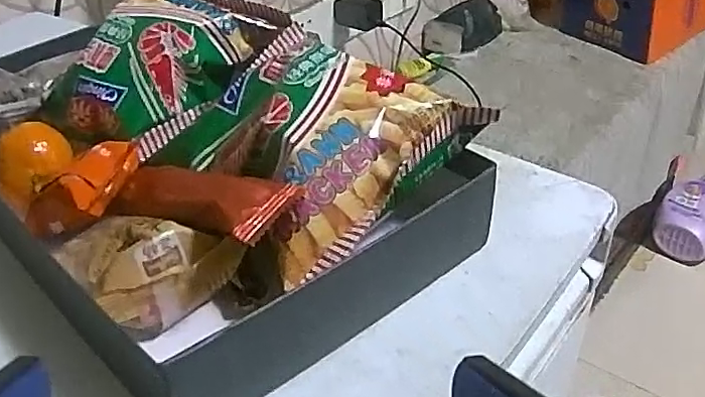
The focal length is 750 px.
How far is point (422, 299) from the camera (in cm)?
30.7
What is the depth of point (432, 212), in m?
0.290
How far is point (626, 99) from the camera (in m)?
1.176
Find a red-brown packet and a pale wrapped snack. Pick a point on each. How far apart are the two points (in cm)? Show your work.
Red-brown packet: pixel (212, 196), depth ~ 29.0 cm
Pale wrapped snack: pixel (141, 272), depth ~ 28.1 cm
Offset across the image ~ 3.9 cm
Depth offset = 29.0 - 28.1 = 0.9 cm
Straight-line distance = sqrt(offset across the image**2 + depth offset**2) = sqrt(3.9**2 + 0.9**2) = 4.0 cm
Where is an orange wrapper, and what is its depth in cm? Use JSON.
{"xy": [91, 181], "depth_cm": 32.5}
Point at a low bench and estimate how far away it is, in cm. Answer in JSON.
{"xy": [594, 111], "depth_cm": 115.4}
